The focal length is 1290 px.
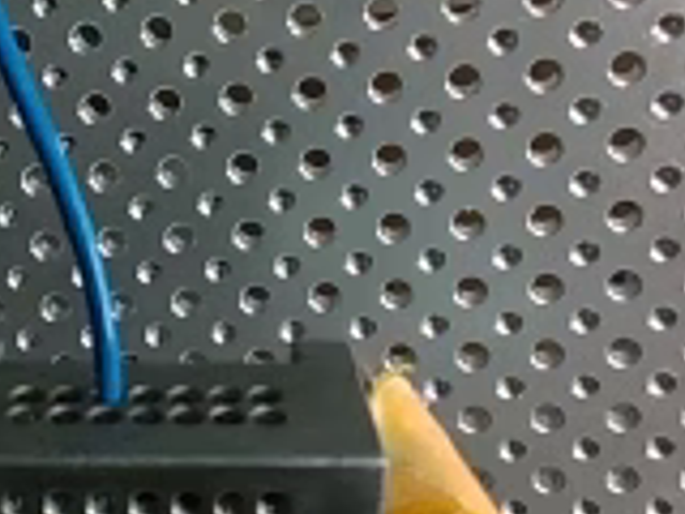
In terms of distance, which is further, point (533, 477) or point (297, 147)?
point (533, 477)

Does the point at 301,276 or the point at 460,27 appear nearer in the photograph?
the point at 460,27

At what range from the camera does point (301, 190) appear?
36.3 centimetres

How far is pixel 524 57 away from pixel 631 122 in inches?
1.29

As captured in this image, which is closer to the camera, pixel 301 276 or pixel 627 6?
pixel 627 6

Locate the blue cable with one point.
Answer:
(14, 57)

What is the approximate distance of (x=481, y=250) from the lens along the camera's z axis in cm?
36.9

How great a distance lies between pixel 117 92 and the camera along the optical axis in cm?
35.3

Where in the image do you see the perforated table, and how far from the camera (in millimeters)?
(601, 126), 356 millimeters

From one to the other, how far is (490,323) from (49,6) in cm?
15.3

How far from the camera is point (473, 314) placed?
0.376 metres

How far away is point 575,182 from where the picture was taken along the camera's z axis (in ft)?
1.196

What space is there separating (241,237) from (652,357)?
0.119m

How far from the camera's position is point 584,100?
1.172 ft

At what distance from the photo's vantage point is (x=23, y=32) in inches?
13.69

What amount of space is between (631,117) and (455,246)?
2.22 inches

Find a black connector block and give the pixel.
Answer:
(147, 469)

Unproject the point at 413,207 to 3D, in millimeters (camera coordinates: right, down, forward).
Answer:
(19, -14, 365)

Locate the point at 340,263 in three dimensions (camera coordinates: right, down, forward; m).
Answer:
(-0.001, 0.002, 0.371)

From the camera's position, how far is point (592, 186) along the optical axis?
0.364 meters
